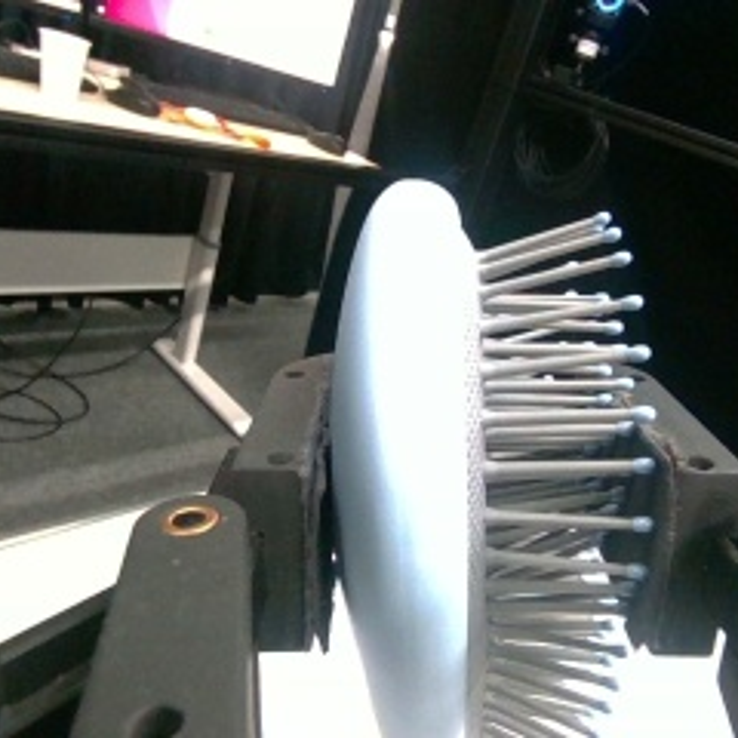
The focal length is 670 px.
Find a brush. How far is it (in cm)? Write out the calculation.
Location: (515, 450)
Edges: (333, 459), (650, 459)
Apparent span = 650 - 333 = 317 px
Actual span: about 4.0 cm
Depth = focal length * actual span / apparent span = 670 * 4.0 / 317 = 8.5 cm
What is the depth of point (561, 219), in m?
1.447
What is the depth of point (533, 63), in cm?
137.4
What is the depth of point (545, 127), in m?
1.438
